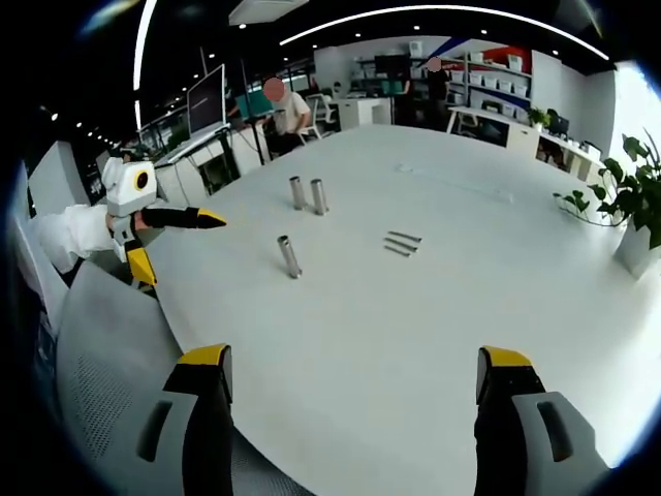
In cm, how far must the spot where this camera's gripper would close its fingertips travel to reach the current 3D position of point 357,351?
8.6

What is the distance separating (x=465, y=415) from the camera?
0.442 feet

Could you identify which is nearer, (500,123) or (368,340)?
(368,340)

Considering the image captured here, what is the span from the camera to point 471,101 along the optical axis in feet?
10.666

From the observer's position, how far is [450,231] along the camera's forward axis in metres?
0.320

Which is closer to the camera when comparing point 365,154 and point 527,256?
point 527,256

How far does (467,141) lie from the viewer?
2.468 ft

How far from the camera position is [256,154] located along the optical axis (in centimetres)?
188.7

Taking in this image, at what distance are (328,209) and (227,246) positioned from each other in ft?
0.654

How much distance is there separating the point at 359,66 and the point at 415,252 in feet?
19.012

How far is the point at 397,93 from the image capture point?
9.913 ft

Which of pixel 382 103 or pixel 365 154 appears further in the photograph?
pixel 382 103

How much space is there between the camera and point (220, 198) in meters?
0.525

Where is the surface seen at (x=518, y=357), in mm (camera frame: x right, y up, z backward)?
(78, -46, -66)

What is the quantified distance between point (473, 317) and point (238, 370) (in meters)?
0.266

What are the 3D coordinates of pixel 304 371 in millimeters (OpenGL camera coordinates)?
(-38, -116, -192)

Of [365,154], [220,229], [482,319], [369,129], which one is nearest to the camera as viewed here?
[482,319]

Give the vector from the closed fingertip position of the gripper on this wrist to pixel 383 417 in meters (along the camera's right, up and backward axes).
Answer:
(0.031, -0.082, -0.025)

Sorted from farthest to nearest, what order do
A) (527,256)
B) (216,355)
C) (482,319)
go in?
1. (527,256)
2. (482,319)
3. (216,355)

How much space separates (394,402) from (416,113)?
450.2cm

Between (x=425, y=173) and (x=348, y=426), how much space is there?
0.529 metres

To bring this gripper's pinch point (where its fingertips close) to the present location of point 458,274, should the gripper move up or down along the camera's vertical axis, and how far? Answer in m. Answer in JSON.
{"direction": "up", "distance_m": 0.034}

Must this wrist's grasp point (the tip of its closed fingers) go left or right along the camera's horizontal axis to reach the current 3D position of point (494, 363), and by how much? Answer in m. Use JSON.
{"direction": "right", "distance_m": 0.060}

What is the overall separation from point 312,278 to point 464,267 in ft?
0.671

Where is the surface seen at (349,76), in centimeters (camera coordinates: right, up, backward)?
(15.6, 435.9, -414.3)

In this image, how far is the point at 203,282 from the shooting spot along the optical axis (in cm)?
29.6

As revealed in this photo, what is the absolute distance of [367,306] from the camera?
242 mm
